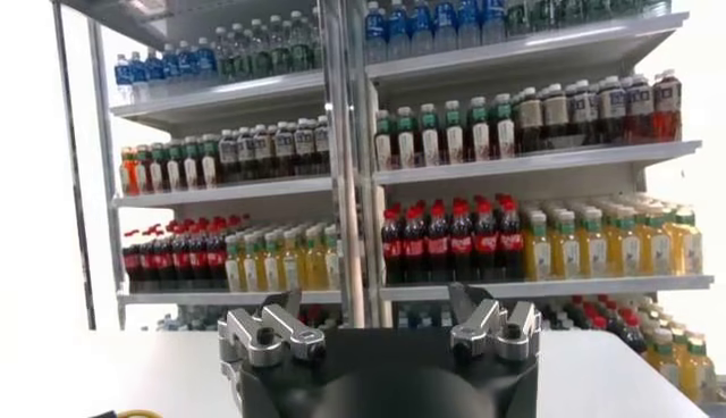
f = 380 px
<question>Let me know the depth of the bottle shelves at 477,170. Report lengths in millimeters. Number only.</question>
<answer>1085</answer>
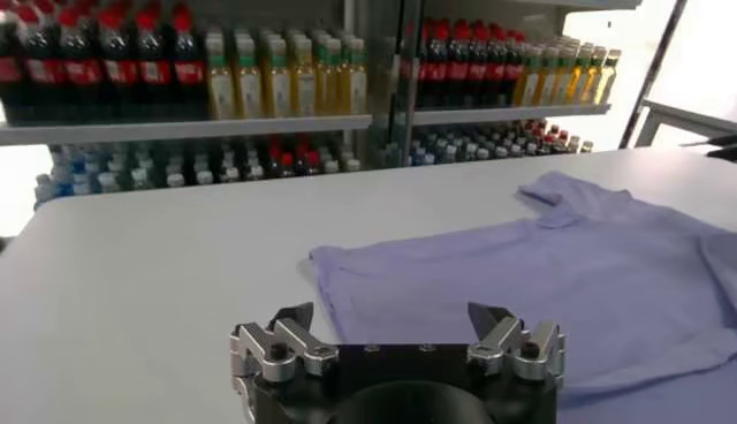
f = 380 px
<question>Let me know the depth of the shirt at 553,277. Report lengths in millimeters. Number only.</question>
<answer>401</answer>
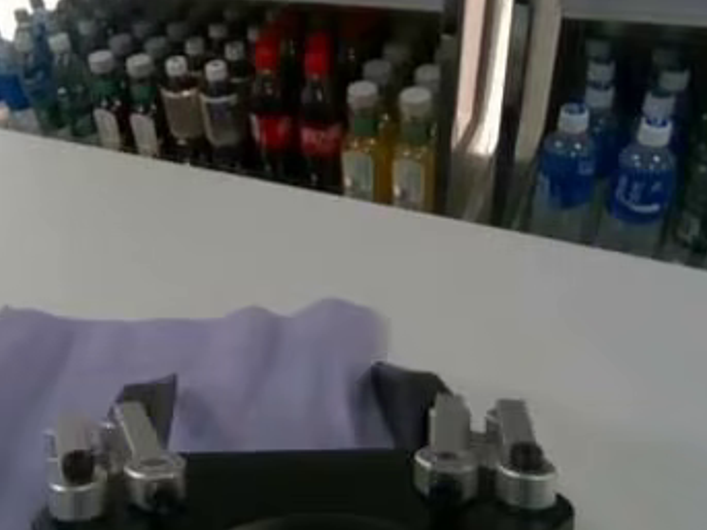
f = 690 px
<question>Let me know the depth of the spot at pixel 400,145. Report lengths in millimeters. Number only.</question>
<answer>884</answer>
